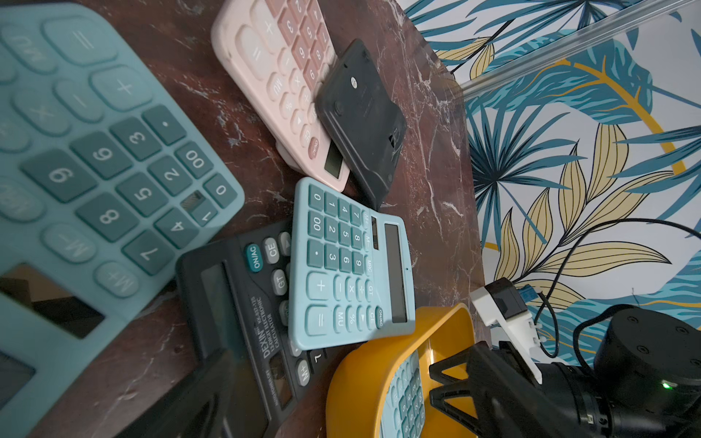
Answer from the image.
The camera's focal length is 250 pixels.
**What's the depth of the outer blue calculator seen at (120, 190) in this frame?
[A] 5.1 cm
[B] 17.7 cm
[C] 11.7 cm
[D] 7.7 cm**
C

**If the end effector should aim straight at the outer blue calculator seen at (120, 190), what in-plane move is needed?
[A] 10.9 cm to the left and 4.6 cm up
[B] 10.9 cm to the left and 4.6 cm down
[C] 10.9 cm to the right and 4.6 cm down
[D] 10.9 cm to the right and 4.6 cm up**
A

**If the end effector travels 4 cm straight along where it's pointed, does it stop short of the black calculator seen at (232, 274)?
[A] Yes
[B] No**
A

**Left or right of the gripper: the black calculator seen at (232, 274)?
[A] right
[B] left**
B

